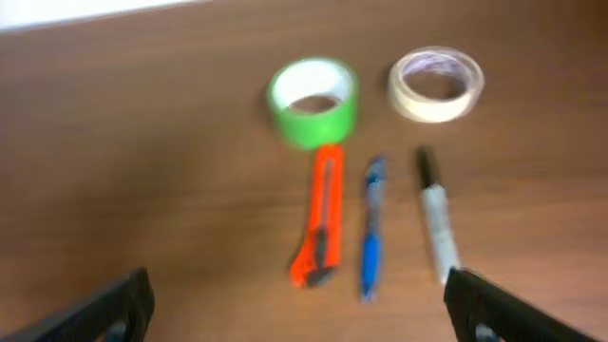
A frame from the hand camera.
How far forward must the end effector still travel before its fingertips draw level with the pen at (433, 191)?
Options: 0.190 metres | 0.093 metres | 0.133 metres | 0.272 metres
0.190 metres

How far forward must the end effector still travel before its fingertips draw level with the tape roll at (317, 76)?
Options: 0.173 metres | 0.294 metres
0.294 metres

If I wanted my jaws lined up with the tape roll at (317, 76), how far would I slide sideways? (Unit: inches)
right by 0.7 inches

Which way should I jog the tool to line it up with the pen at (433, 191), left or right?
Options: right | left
right

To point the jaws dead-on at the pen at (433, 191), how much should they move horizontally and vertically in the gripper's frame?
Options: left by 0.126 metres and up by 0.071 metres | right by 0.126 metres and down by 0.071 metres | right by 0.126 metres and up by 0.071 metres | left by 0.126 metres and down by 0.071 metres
right by 0.126 metres and down by 0.071 metres

